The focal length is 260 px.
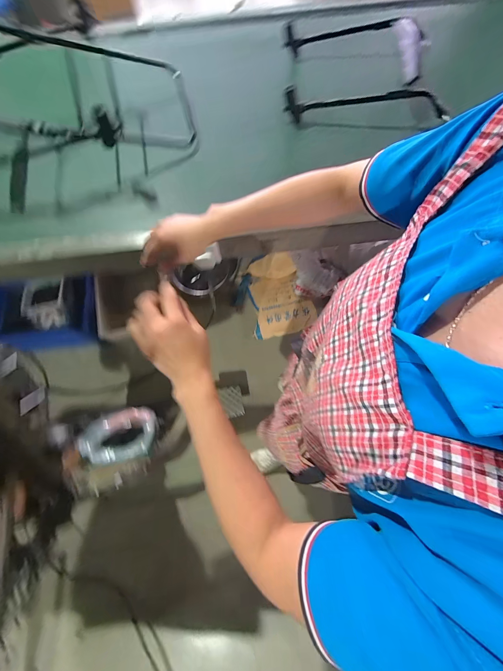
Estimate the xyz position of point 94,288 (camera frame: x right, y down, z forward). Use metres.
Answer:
(-0.735, -0.219, 1.216)

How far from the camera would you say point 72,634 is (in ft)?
3.577

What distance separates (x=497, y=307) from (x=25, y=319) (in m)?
1.787

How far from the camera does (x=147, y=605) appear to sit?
1071 millimetres

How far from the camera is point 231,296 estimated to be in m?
1.535

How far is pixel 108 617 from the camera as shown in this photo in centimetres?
104.1

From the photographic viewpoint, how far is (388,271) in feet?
0.747

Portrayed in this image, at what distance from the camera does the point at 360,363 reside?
0.224 metres

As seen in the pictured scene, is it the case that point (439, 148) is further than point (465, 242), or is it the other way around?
point (439, 148)

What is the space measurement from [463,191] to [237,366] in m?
1.323

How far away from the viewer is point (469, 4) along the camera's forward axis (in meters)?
1.077

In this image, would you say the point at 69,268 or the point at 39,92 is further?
the point at 39,92

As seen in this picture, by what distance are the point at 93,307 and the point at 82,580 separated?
1173 millimetres

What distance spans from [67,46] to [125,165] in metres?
0.391

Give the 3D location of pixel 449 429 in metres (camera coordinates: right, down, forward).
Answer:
(0.114, 0.054, 0.149)

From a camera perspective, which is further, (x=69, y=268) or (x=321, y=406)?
(x=69, y=268)

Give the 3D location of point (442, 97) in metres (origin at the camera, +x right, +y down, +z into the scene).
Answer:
(1.022, -1.273, 1.387)

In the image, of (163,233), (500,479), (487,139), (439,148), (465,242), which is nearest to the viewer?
(500,479)

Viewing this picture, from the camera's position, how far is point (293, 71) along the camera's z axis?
39.51 inches

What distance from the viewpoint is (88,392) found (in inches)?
57.52

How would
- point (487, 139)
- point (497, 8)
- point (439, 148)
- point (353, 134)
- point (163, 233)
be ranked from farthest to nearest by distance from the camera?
point (497, 8) → point (353, 134) → point (163, 233) → point (439, 148) → point (487, 139)

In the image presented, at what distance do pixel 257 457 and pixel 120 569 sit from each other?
2.447 ft

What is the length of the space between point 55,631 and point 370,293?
5.907ft
